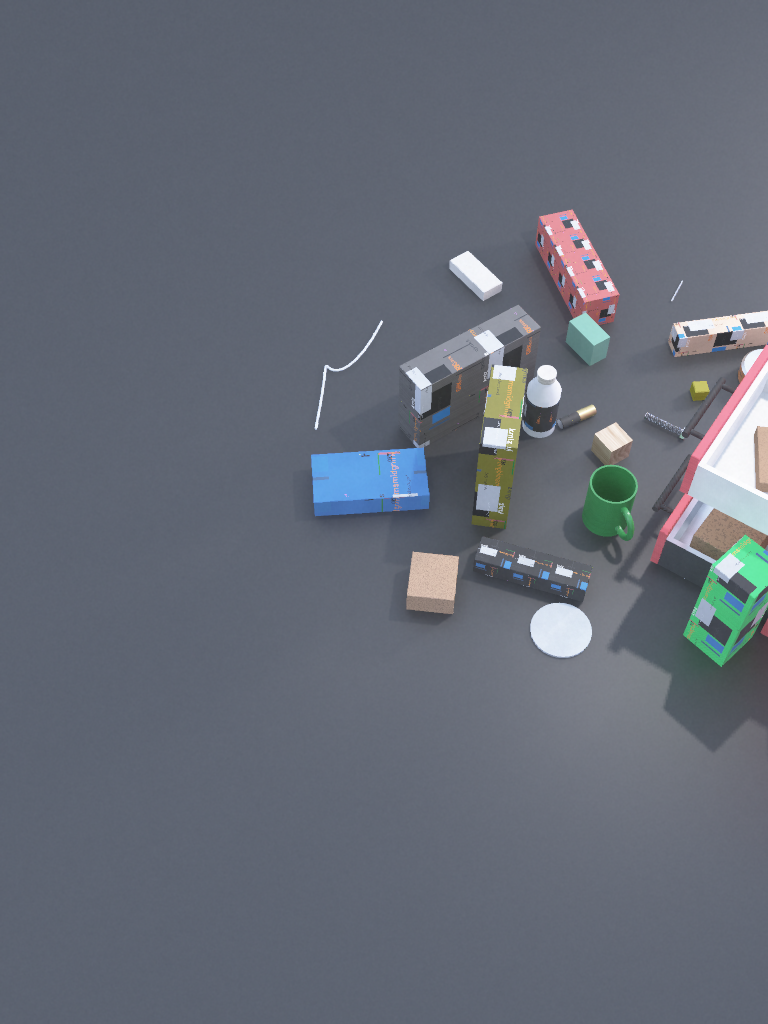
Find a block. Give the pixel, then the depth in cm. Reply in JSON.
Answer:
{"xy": [699, 390], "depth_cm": 205.3}

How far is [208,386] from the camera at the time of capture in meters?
2.090

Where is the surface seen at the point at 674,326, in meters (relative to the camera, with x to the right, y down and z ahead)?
(0.491, -0.314, 2.102)

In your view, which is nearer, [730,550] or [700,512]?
[730,550]

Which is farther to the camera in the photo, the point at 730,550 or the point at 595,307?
the point at 595,307

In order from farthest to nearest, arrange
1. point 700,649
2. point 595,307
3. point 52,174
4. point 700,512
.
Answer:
point 52,174 → point 595,307 → point 700,512 → point 700,649

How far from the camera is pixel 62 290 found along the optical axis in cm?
221.5

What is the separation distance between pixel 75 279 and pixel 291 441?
1.785 feet

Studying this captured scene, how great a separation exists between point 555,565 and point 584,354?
1.452 feet

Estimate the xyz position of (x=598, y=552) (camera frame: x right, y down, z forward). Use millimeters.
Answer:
(329, 62, 1904)

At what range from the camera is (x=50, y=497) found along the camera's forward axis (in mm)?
1964

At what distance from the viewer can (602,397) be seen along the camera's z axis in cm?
207.6

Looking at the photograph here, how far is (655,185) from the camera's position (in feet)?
7.765

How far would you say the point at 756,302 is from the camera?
7.206 ft

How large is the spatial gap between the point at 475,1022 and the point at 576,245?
50.97 inches

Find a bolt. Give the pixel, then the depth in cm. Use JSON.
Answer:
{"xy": [665, 425], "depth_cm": 202.7}

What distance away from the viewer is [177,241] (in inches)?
89.93

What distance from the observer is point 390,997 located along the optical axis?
154.0 centimetres

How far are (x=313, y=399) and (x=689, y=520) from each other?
0.643m
